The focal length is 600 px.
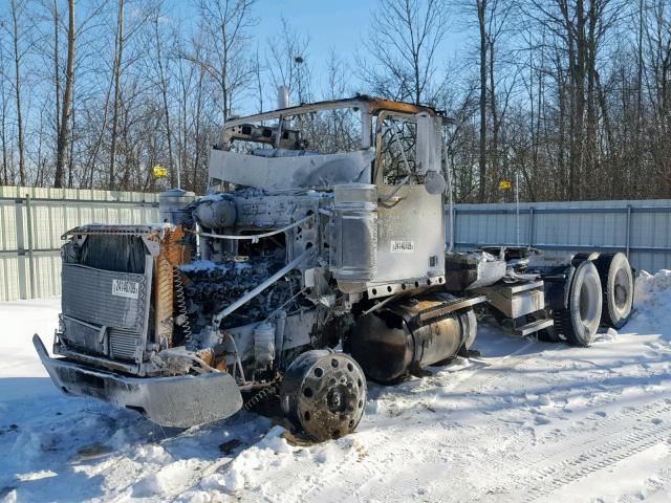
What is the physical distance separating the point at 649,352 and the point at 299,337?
197 inches

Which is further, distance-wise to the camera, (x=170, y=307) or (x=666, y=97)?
(x=666, y=97)

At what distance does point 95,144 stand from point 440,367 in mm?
18172

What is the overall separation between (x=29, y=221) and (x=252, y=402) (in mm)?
9547

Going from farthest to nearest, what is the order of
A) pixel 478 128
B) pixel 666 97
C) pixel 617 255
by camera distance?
pixel 478 128
pixel 666 97
pixel 617 255

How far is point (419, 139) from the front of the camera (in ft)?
16.6

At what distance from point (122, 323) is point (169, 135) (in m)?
21.6

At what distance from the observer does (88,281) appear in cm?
450

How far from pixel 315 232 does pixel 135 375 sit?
70.0 inches

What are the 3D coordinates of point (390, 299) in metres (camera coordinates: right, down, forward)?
(0.51, 0.44, 5.58)

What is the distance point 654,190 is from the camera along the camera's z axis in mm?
19812

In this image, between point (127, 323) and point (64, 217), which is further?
point (64, 217)

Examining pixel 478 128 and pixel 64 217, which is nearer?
pixel 64 217

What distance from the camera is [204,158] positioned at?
24391mm

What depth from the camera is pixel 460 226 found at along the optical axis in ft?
58.2

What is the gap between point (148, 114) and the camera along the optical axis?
23.3m

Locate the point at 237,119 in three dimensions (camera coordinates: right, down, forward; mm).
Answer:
(-1090, -1463, 6684)

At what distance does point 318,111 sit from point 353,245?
1.81 meters

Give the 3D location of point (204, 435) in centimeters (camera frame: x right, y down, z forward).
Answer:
(-106, 149, 487)

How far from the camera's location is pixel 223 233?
566 centimetres

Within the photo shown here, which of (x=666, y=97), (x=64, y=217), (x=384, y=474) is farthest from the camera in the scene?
(x=666, y=97)

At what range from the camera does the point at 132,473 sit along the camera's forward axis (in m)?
4.12

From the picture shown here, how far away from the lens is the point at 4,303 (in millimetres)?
11734
